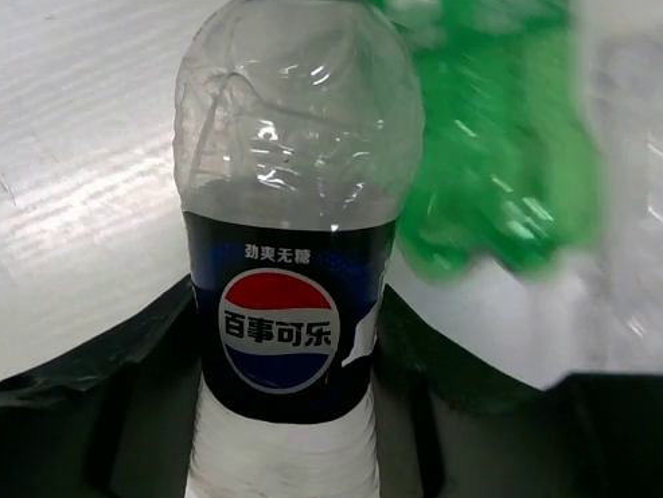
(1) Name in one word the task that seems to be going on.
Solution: Grasping
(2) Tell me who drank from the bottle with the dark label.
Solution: I can't tell from the photo who drank from it.
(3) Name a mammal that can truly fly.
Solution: A bat is a mammal that can truly fly.
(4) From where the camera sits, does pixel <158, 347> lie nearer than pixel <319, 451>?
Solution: yes
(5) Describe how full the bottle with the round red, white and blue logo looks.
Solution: It looks empty
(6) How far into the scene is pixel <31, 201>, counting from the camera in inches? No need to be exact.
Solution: approximately 7 in
